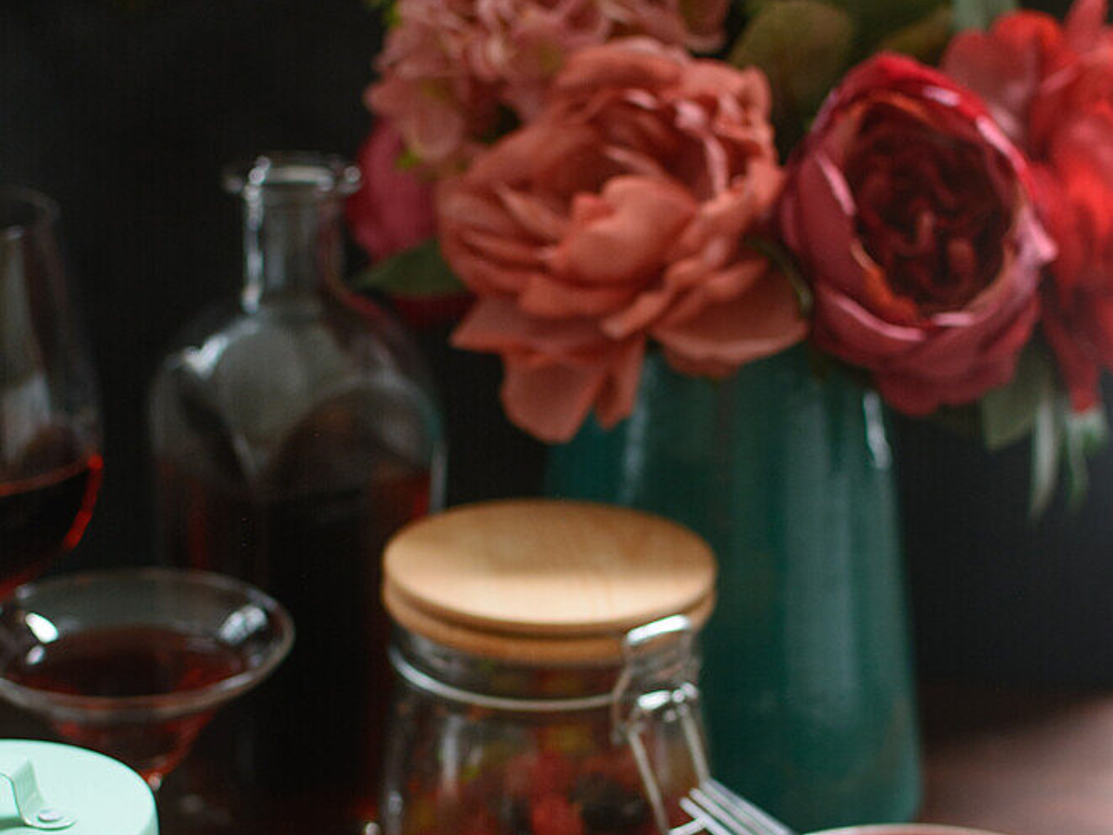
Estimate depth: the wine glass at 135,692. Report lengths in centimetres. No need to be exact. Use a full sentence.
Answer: The distance from the camera to the wine glass at 135,692 is 92 centimetres.
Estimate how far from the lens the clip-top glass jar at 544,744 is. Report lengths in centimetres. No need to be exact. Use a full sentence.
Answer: The distance from the camera to the clip-top glass jar at 544,744 is 88 centimetres.
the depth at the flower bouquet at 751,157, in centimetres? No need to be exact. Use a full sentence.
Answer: The z-distance from the camera to the flower bouquet at 751,157 is 89 centimetres.
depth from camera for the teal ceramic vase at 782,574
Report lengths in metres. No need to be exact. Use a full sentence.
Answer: The teal ceramic vase at 782,574 is at a depth of 0.97 metres.
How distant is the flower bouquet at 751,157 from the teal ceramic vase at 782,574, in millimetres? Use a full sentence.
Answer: distance from the teal ceramic vase at 782,574 to the flower bouquet at 751,157 is roughly 151 millimetres
